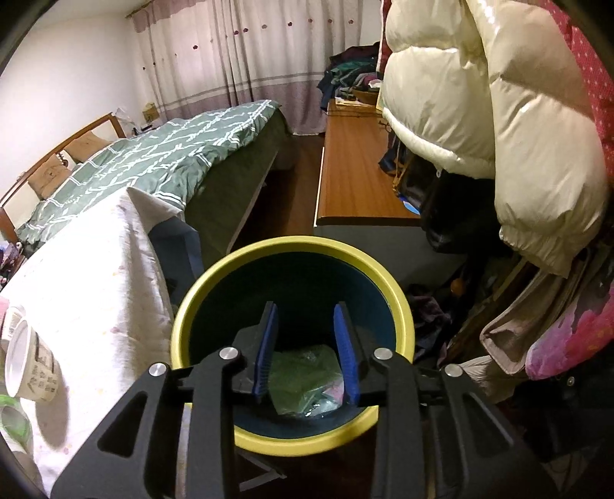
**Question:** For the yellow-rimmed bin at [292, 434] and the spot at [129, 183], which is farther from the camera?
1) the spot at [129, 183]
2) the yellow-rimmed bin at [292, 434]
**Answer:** 1

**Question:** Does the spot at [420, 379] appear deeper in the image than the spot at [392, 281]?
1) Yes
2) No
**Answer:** 2

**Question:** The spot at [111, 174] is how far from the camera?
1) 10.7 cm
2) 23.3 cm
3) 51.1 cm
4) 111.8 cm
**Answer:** 4

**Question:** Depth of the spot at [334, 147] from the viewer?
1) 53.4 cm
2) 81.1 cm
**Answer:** 2

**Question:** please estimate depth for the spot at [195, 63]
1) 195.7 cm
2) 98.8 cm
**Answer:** 1

